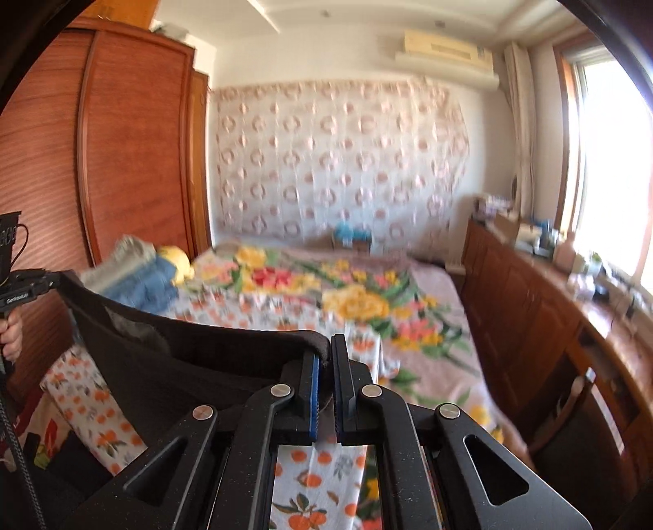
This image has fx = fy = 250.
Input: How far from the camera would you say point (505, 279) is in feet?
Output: Approximately 4 ft.
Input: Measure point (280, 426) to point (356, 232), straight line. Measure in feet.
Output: Approximately 7 ft.
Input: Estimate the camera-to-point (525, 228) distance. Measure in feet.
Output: Approximately 4 ft.
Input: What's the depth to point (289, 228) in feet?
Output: Approximately 7 ft.
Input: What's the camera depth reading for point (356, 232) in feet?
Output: Approximately 7 ft.
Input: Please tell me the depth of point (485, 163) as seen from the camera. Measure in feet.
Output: Approximately 5 ft.
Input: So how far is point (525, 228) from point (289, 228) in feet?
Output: Approximately 6 ft.
